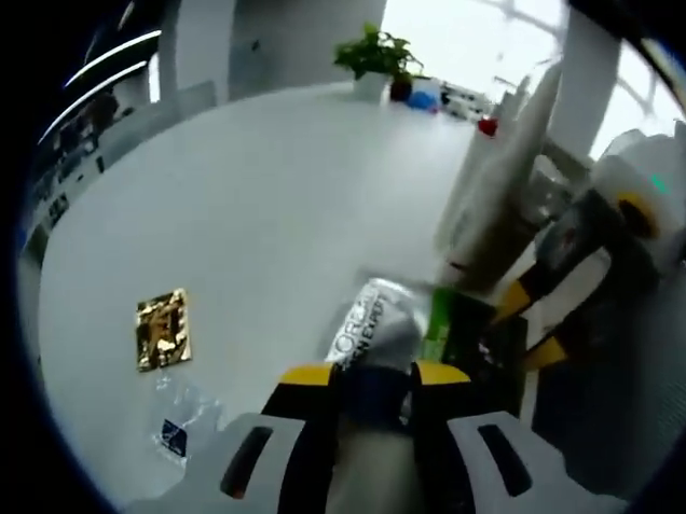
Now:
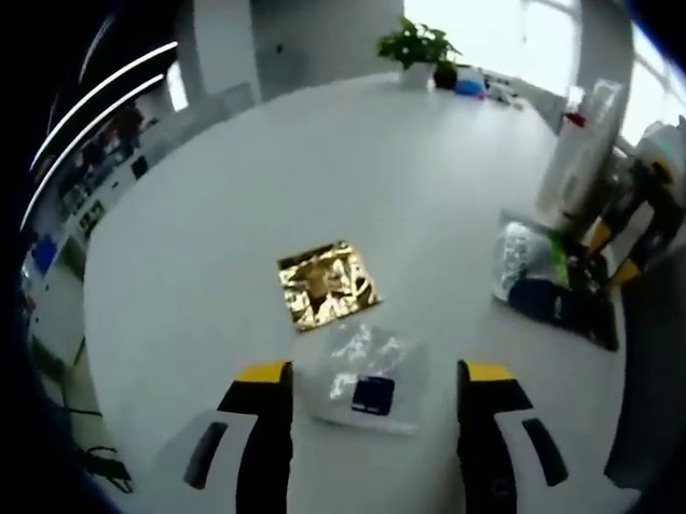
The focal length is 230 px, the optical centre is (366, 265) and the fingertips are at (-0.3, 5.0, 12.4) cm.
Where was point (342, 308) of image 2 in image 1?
[163, 359]
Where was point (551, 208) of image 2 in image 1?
[441, 255]
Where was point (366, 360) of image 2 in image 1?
[173, 408]
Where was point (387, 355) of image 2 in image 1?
[188, 407]
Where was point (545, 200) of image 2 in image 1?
[439, 242]
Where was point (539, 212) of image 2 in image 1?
[434, 257]
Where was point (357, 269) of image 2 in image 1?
[182, 322]
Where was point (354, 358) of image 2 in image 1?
[166, 405]
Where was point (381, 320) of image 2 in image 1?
[189, 375]
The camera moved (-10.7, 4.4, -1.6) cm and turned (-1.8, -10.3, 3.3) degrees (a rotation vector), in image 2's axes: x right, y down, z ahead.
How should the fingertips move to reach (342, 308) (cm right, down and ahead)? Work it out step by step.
In image 1: (163, 359)
Lens distortion: too large to triangulate
Estimated depth ≈ 15.1 cm
Right of the camera = (x − centre x) × depth / focal length = (342 − 366) × 15.1 / 230 = -1.6 cm
Down from the camera = (y − centre y) × depth / focal length = (308 − 265) × 15.1 / 230 = 2.8 cm
From the fingertips = (right, down, depth) − fingertips = (-1.6, 2.8, 15.1) − (-0.3, 5.0, 12.4) = (-1.3, -2.2, 2.7) cm
Between the fingers? no
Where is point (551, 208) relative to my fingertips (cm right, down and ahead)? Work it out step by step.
In image 1: (441, 255)
Lens distortion: too large to triangulate
Estimated depth ≈ 18.8 cm
Right of the camera ≈ 20.6 cm
Down from the camera ≈ -6.3 cm
From the fingertips = (right, down, depth) − fingertips = (20.6, -6.3, 18.8) − (-0.3, 5.0, 12.4) = (20.9, -11.3, 6.4) cm
Between the fingers? no
